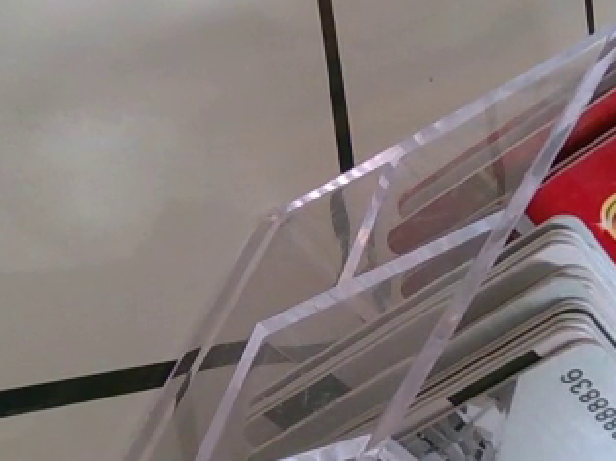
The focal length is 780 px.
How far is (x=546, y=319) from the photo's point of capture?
0.094 meters

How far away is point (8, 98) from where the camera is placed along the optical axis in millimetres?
119

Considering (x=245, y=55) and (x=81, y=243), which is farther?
(x=245, y=55)

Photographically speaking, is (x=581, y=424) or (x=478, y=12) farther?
(x=478, y=12)

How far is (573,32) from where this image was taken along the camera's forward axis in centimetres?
22.1

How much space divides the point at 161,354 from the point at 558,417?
0.065 meters

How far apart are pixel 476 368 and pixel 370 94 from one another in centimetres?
8.8

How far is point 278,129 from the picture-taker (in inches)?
5.95

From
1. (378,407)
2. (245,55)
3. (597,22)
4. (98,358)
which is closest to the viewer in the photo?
(378,407)

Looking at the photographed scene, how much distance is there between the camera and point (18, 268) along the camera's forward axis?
0.116 m

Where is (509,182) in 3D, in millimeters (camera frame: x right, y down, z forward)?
(26, -6, 100)

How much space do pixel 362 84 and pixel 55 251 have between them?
3.02 inches

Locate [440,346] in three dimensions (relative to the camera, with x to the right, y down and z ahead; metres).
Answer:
(0.015, 0.013, 0.087)

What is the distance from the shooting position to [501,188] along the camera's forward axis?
0.100 metres

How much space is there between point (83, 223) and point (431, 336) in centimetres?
6.2

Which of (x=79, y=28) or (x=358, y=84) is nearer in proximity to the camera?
(x=79, y=28)

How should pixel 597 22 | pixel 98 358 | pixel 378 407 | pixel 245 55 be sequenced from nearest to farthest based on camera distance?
1. pixel 378 407
2. pixel 98 358
3. pixel 245 55
4. pixel 597 22

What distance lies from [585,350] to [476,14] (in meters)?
0.121

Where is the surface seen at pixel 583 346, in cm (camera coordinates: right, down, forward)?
(3.3, 1.4, 9.3)

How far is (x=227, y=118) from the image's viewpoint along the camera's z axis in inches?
5.66

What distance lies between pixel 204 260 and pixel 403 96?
0.064m

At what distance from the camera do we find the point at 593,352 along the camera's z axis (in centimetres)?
9.3

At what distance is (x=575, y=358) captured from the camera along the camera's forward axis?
3.65 inches
